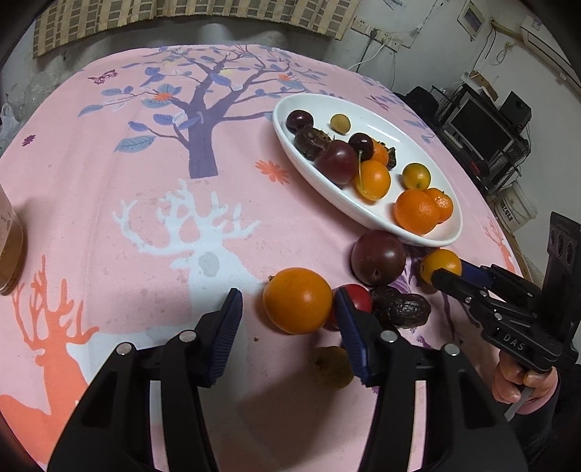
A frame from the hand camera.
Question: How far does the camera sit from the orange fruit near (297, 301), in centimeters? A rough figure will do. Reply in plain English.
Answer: The estimated depth of the orange fruit near (297, 301) from the camera is 11 centimeters.

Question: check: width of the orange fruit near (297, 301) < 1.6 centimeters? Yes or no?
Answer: no

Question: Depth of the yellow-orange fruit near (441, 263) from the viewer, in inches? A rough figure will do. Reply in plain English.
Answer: The distance from the camera to the yellow-orange fruit near (441, 263) is 6 inches.

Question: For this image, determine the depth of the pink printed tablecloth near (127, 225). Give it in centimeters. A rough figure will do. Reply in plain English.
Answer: The pink printed tablecloth near (127, 225) appears at a camera distance of 13 centimeters.

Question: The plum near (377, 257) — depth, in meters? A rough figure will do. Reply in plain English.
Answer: Seen from the camera, the plum near (377, 257) lies at a depth of 0.14 meters.

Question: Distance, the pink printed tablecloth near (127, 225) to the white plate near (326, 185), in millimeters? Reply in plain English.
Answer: The distance separating the pink printed tablecloth near (127, 225) and the white plate near (326, 185) is roughly 143 millimeters.

